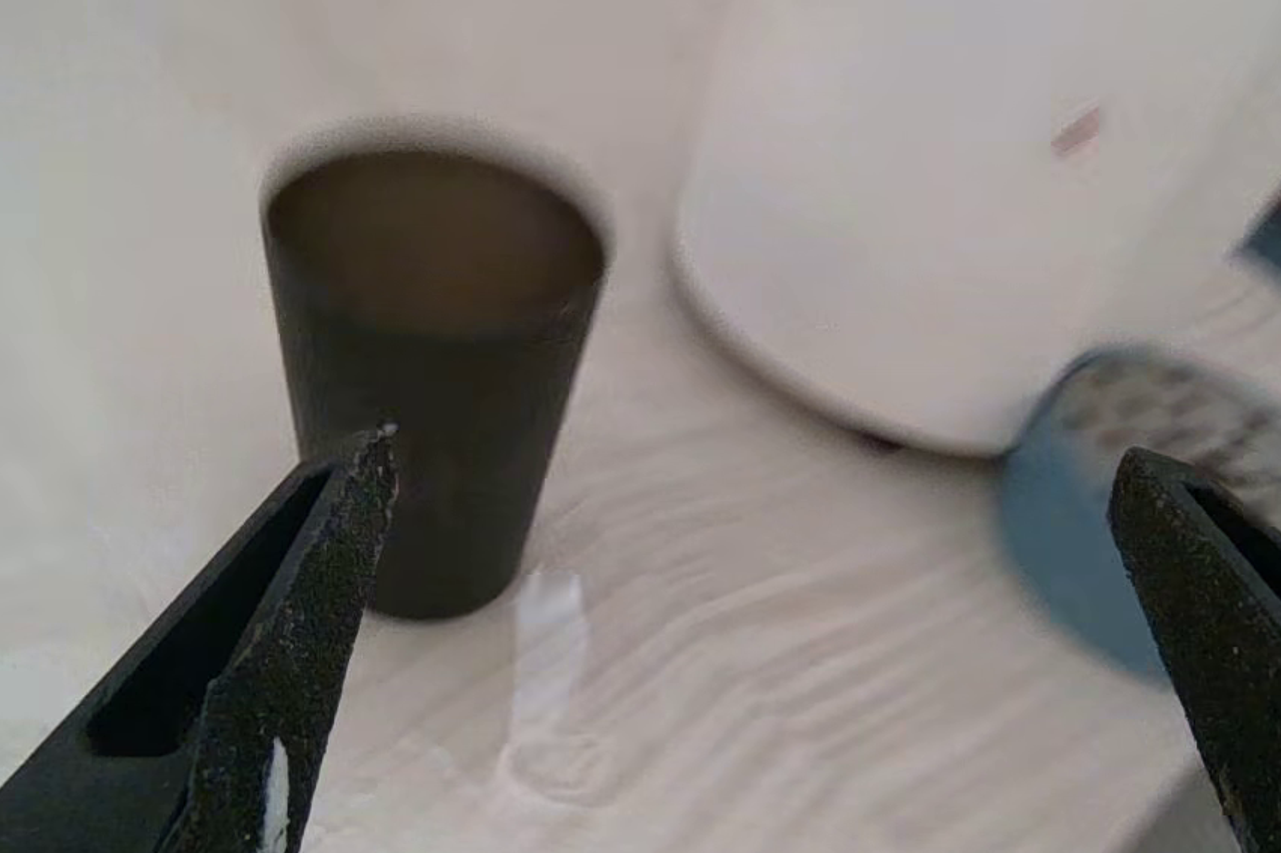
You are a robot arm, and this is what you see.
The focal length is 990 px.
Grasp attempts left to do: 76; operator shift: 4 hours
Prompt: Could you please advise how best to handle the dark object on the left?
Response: Grip its sides gently, keeping it upright

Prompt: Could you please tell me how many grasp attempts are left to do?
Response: There are 76 grasp attempts left to do.

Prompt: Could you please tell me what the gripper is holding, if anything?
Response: Nothing; the jaws are open

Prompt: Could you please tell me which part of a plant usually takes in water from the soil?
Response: The roots

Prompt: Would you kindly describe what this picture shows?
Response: Two black gripper jaws are open over a pale surface with a dark tapered cup, a white rounded flat object and a blue object with a patterned top, all somewhat blurred.

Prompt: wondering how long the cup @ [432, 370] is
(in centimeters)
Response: 12.5 centimeters

